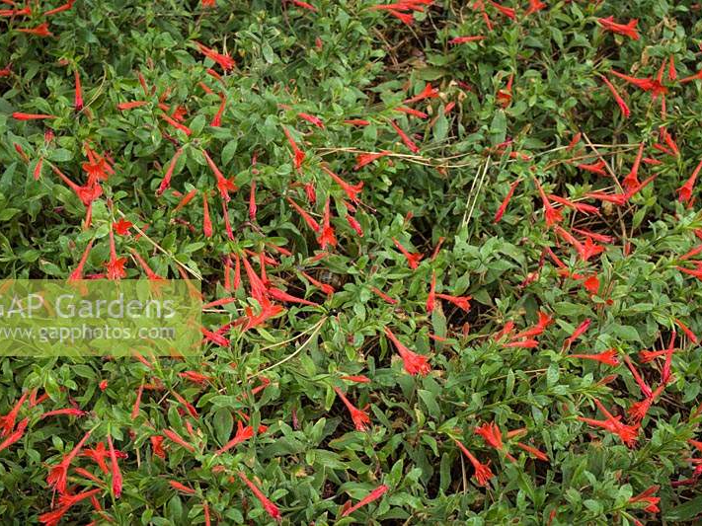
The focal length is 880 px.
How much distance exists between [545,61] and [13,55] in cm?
214

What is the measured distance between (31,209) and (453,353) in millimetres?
1535

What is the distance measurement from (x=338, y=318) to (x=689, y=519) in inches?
53.3

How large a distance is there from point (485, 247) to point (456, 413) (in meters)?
0.60

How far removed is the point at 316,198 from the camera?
309 centimetres

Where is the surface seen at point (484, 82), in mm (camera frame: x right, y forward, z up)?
(550, 3615, 746)

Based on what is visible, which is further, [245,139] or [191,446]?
[245,139]

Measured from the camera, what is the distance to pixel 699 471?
277cm

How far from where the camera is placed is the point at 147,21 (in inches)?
133

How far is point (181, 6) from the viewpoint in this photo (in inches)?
139

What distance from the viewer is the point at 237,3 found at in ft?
11.8

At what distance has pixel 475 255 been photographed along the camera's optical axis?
312 cm

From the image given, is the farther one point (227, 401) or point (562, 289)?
point (562, 289)

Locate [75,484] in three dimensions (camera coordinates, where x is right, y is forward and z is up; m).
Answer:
(-0.84, 2.68, -0.67)

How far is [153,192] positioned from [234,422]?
2.96 ft

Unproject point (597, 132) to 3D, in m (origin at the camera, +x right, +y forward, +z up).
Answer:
(1.04, 3.68, 0.55)

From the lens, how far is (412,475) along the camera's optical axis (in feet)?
8.75

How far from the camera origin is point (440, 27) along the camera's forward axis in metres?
3.89

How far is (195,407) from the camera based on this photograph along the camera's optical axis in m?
2.87

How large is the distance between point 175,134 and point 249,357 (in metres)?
0.84

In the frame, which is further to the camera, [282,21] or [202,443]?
[282,21]
